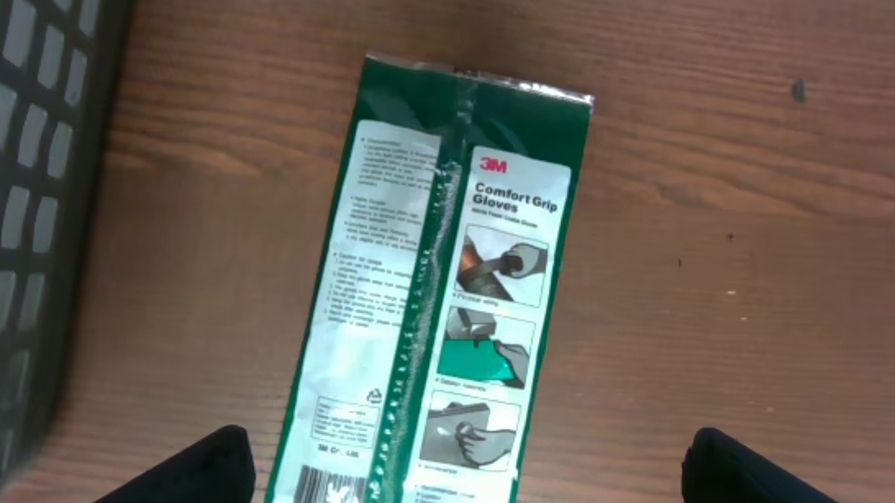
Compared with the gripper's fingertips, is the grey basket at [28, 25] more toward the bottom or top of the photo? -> Top
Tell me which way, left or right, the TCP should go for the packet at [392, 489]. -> Left
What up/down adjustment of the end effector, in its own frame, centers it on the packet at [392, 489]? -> 17.2 centimetres down
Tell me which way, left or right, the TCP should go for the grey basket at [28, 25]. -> Left
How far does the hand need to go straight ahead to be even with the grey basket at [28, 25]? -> 16.7 centimetres
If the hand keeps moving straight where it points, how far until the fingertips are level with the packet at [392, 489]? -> 14.4 centimetres
